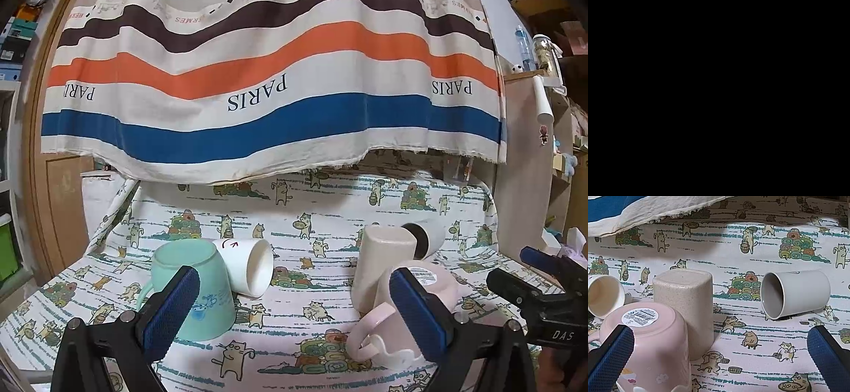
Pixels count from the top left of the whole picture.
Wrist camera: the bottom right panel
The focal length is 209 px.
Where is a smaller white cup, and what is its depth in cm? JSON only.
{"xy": [602, 297], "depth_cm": 34.3}
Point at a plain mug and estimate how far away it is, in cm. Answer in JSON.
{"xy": [796, 294], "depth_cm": 31.7}
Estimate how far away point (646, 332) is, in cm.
15.4
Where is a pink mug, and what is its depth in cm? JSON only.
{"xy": [650, 353], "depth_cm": 14.3}
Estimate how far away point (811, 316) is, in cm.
35.2
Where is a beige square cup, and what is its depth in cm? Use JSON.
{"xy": [685, 308], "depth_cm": 22.8}
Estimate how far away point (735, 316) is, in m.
0.358
